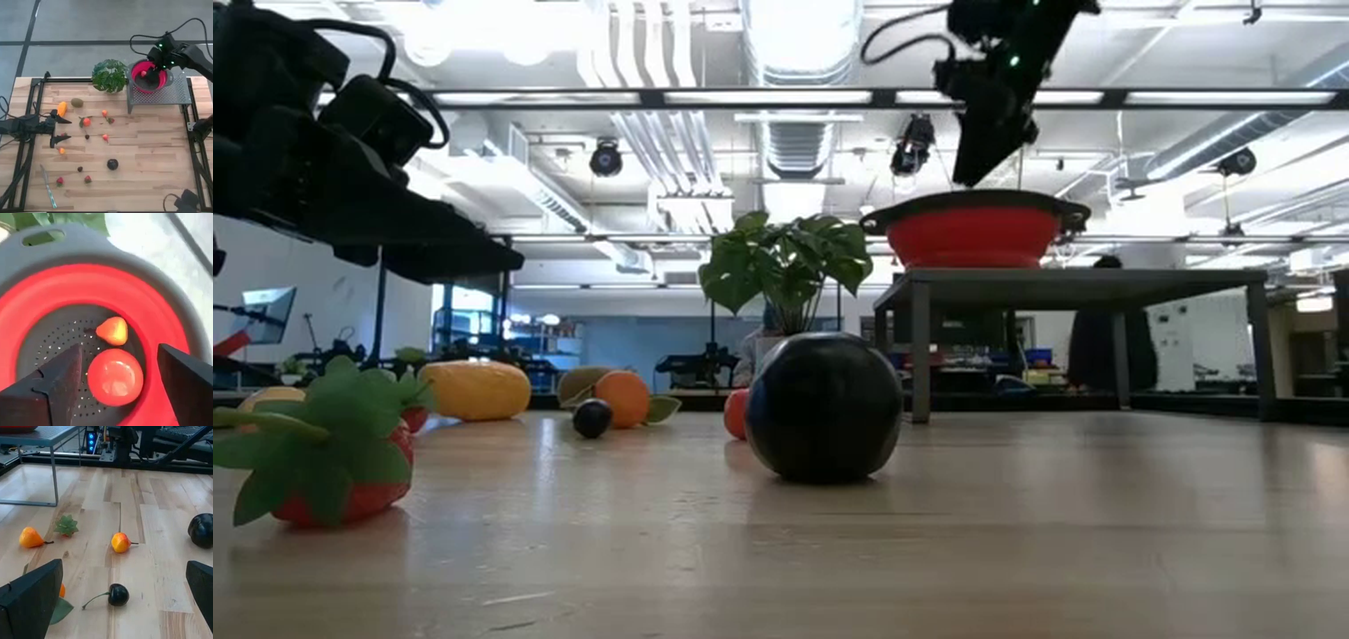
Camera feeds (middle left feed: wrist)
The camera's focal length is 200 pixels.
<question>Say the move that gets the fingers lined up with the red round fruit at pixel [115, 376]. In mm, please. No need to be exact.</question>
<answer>left 1 / down 57</answer>
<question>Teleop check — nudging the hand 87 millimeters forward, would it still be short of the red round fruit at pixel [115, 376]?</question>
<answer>No</answer>
